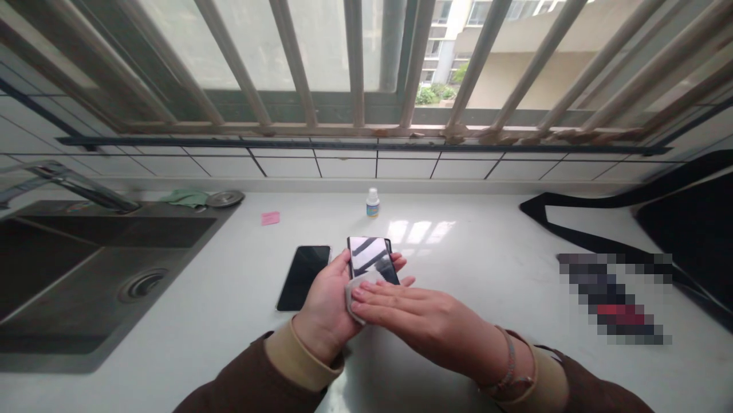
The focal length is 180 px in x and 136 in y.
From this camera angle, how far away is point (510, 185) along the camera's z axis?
504 millimetres

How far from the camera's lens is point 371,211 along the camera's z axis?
0.426m

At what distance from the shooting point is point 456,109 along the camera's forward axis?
36.6cm

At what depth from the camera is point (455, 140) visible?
40.0 centimetres

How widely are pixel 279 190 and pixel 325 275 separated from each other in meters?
0.373

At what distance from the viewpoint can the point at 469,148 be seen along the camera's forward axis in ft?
1.381

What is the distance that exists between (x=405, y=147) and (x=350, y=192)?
0.196 metres

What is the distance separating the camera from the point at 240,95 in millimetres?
346

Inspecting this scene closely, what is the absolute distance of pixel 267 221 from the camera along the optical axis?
0.452m

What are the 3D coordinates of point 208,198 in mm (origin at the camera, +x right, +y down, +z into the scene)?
(-433, -32, 488)

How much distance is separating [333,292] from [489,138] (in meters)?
0.486

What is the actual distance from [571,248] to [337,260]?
1.643 ft

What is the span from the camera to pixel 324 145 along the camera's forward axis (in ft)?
1.361

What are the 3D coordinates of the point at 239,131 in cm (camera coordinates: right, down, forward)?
(-28.6, -21.8, 39.7)

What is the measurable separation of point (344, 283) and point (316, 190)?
13.24 inches

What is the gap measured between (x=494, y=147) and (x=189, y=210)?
2.565 feet

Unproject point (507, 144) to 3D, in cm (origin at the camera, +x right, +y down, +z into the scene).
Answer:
(30.4, -18.8, 41.1)

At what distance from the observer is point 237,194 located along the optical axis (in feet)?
1.657
